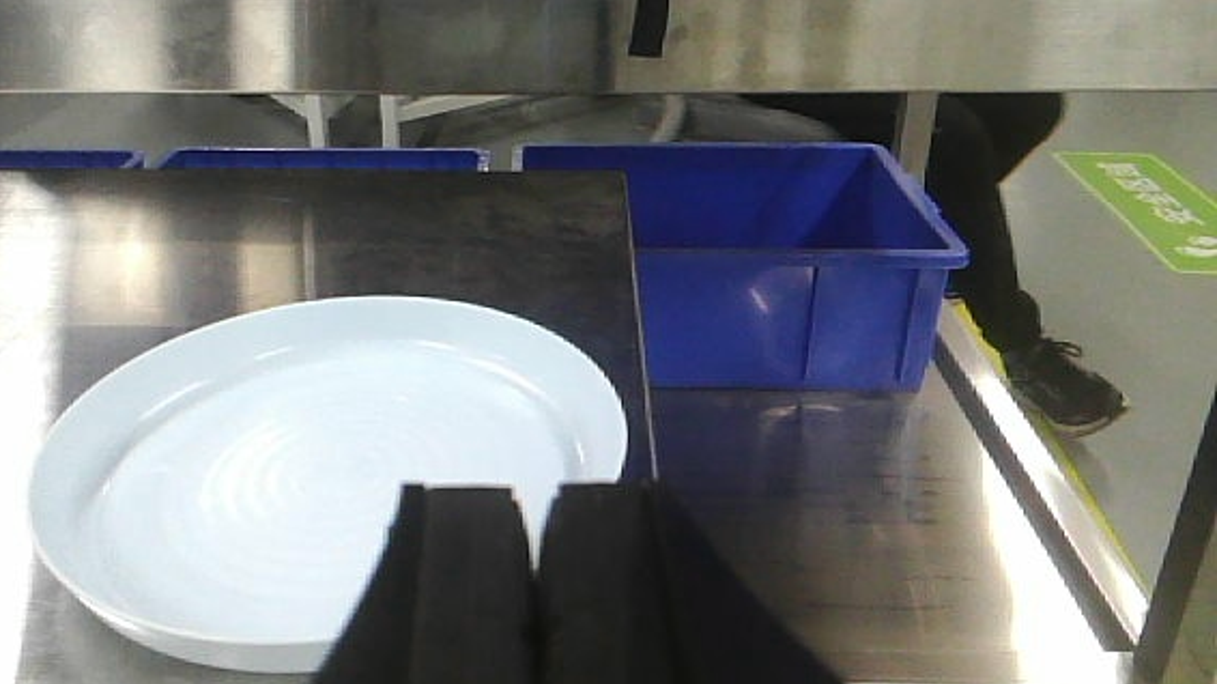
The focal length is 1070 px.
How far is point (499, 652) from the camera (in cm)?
8.8
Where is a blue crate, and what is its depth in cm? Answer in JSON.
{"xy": [794, 261], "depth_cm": 107.3}
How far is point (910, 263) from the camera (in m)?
1.070
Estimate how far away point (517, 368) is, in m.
0.385
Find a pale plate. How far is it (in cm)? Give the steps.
Location: (216, 489)
Opposite edges: (79, 597), (545, 329)
Apparent size = √((545 − 79)² + (597 − 329)²) = 538 px
Real size ≈ 17.2 cm
Distance = focal length × real size / apparent size = 1070 × 17.2 / 538 = 34.2 cm
